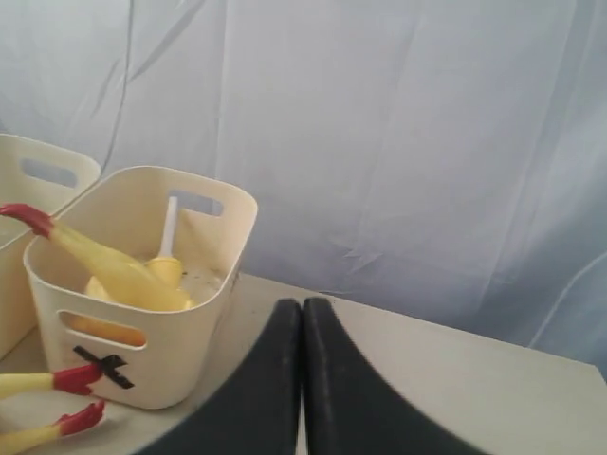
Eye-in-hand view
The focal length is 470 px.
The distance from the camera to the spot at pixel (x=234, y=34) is 0.637 metres.
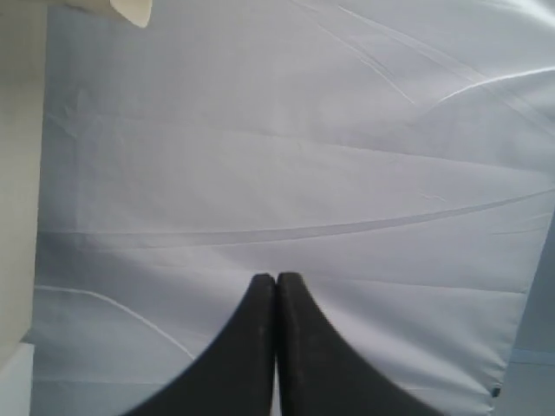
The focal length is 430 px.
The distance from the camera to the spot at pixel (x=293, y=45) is 0.762 metres.
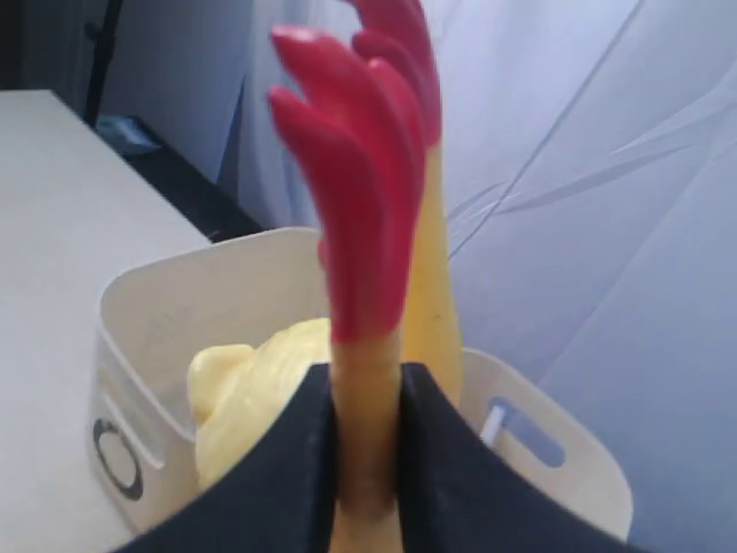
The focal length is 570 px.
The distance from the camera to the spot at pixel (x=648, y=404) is 0.561 metres.
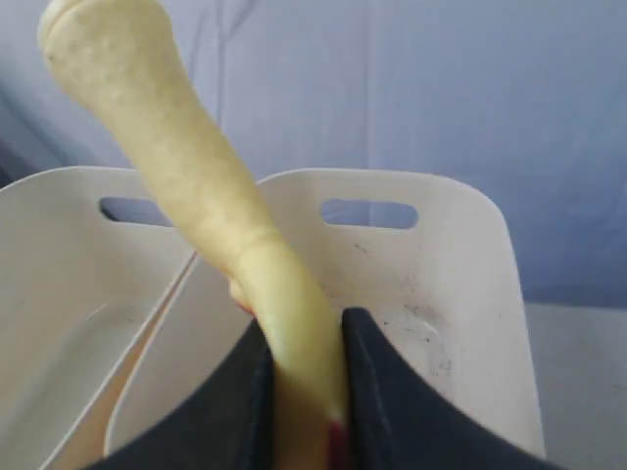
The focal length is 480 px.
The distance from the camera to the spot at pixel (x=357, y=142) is 0.497 metres.
